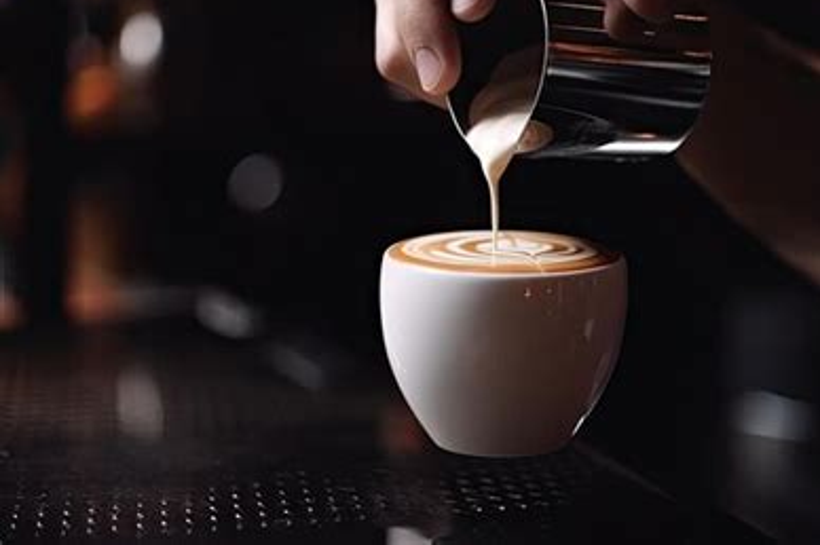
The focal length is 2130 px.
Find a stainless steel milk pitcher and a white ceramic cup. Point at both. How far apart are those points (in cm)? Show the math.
Stainless steel milk pitcher: pixel (584, 70), depth ≈ 73.3 cm
White ceramic cup: pixel (501, 351), depth ≈ 76.0 cm
Gap across the image ≈ 10.3 cm
Depth gap = 76.0 - 73.3 = 2.7 cm
Total distance = sqrt(gap across the image^2 + depth gap^2) = sqrt(10.3^2 + 2.7^2) = 10.6 cm
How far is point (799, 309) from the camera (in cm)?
99.4
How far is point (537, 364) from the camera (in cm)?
76.5
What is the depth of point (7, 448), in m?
0.816
